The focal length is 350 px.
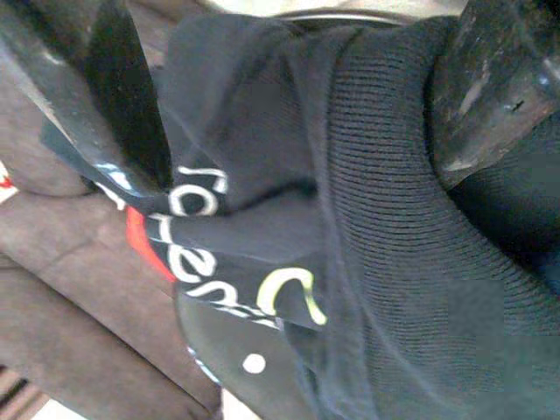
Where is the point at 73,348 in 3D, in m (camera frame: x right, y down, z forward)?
(-0.519, 0.344, 0.859)

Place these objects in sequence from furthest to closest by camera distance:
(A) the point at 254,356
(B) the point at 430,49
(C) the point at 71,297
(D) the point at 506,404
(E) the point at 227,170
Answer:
1. (C) the point at 71,297
2. (A) the point at 254,356
3. (E) the point at 227,170
4. (D) the point at 506,404
5. (B) the point at 430,49

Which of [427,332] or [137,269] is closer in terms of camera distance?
[427,332]

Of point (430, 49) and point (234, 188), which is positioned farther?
point (234, 188)

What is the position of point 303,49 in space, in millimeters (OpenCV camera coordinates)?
(6, -43, 92)

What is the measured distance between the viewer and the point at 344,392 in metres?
0.139

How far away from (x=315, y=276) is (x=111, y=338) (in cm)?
90.6

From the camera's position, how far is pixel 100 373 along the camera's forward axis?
86.3cm

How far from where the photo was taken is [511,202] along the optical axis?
0.095m

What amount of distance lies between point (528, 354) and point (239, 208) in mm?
103

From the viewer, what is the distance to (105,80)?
62 millimetres

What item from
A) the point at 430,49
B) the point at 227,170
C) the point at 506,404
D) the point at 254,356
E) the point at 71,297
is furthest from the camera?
the point at 71,297

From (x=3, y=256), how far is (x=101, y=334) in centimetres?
31.3

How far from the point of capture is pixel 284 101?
107 mm

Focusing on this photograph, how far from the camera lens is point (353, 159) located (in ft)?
0.276

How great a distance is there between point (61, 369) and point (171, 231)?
91.4 centimetres

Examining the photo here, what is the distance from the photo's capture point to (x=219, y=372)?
0.359 meters

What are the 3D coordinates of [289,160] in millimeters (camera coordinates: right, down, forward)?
(3, -17, 116)

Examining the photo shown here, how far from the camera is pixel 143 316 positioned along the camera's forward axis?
2.911 feet

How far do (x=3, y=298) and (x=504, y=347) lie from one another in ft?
3.536

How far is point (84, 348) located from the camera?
2.833 feet

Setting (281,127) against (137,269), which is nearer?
(281,127)

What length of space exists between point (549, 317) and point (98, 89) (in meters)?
0.117
